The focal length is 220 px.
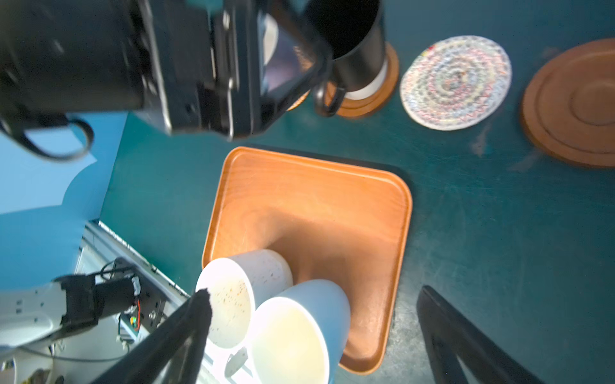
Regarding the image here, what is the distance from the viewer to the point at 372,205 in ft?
0.894

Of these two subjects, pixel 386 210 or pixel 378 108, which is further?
pixel 378 108

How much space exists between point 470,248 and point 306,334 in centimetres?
19.1

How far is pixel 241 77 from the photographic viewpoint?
9.9cm

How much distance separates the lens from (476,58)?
0.242 m

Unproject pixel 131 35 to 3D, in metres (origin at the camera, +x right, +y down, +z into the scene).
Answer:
(-0.076, -0.056, 0.091)

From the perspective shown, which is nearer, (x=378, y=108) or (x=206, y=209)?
(x=378, y=108)

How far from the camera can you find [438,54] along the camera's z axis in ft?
0.854

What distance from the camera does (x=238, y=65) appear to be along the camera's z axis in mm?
97

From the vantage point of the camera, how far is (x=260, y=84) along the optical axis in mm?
104

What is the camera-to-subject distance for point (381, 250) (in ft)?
0.853

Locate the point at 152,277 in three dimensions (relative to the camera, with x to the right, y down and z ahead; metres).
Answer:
(-0.318, 0.191, 0.438)

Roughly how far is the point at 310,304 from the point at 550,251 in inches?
8.89

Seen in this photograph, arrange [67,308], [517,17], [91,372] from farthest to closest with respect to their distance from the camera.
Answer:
[91,372] > [67,308] > [517,17]

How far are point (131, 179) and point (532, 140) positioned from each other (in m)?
0.750

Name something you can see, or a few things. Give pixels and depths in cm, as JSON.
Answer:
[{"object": "brown wooden coaster", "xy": [375, 96], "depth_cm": 28.5}]

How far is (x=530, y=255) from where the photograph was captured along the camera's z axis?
0.672 ft

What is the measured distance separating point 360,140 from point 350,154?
2.1 cm
